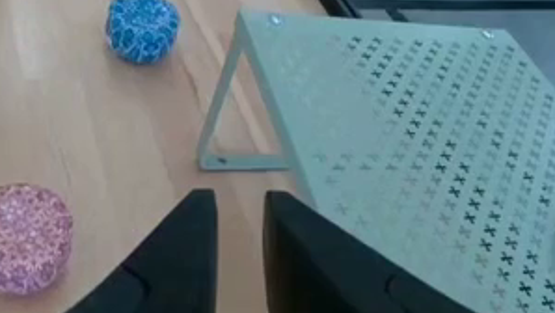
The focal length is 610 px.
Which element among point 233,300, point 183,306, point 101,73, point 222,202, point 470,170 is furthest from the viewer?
point 101,73

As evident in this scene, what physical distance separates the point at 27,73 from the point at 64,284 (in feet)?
0.618

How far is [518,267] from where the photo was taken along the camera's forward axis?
1.039ft

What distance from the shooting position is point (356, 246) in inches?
3.33

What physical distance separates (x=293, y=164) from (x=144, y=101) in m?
0.215

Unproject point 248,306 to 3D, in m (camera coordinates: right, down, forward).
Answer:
(-0.020, 0.097, 0.404)

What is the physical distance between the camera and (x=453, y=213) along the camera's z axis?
1.069 feet

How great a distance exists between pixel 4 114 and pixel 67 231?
0.136 m

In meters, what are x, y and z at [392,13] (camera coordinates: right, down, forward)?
(0.436, -0.558, 2.408)

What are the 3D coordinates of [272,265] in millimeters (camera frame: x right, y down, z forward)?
(-1, 17, 100)

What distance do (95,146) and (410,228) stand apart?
0.243 m

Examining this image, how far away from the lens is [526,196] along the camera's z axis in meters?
0.354

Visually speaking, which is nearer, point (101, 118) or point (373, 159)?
point (373, 159)

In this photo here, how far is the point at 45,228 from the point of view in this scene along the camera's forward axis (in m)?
0.342

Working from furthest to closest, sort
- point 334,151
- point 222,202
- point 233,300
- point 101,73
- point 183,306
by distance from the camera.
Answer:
point 101,73 → point 222,202 → point 233,300 → point 334,151 → point 183,306

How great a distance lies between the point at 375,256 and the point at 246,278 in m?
0.343

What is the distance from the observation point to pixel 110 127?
458mm

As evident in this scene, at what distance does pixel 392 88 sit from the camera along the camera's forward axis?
378 millimetres

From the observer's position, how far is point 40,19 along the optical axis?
50.7 cm

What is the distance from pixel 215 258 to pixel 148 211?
347 mm

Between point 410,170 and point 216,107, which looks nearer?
point 410,170

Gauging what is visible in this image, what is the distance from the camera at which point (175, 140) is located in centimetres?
47.3

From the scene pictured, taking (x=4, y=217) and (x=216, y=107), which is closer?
(x=4, y=217)
